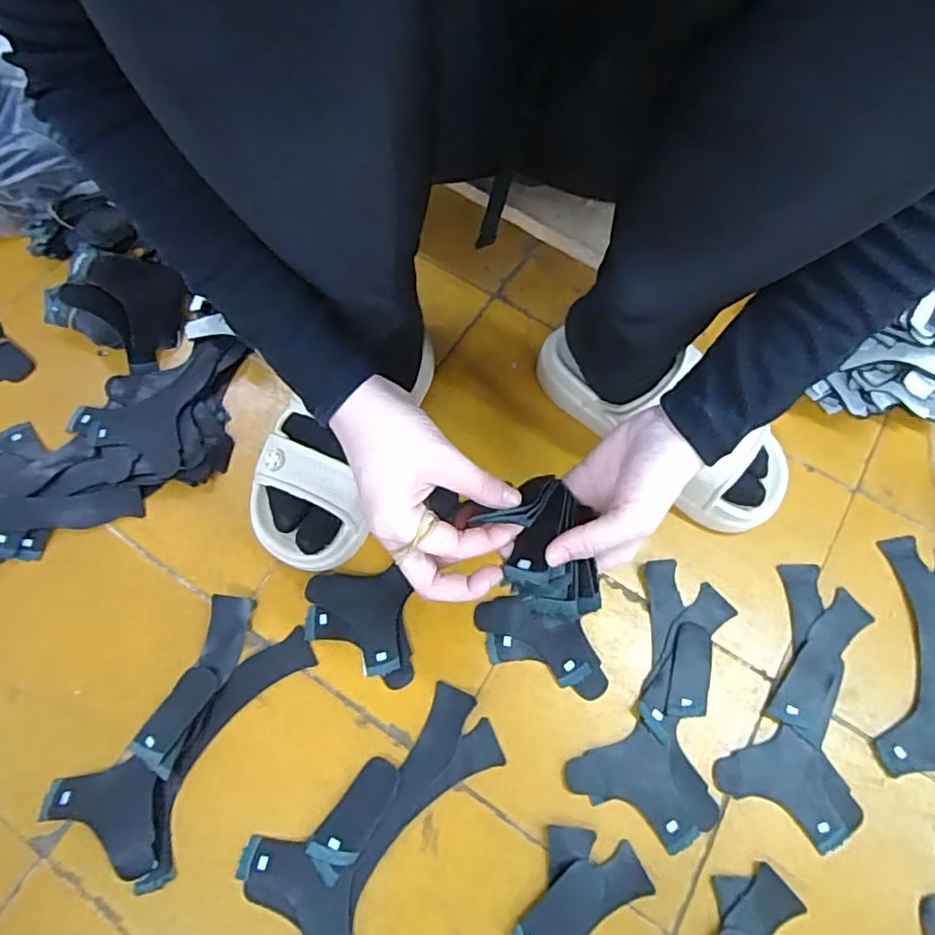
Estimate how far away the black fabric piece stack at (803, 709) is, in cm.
48.7
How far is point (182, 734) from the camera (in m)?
0.456
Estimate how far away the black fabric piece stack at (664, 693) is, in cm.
48.8
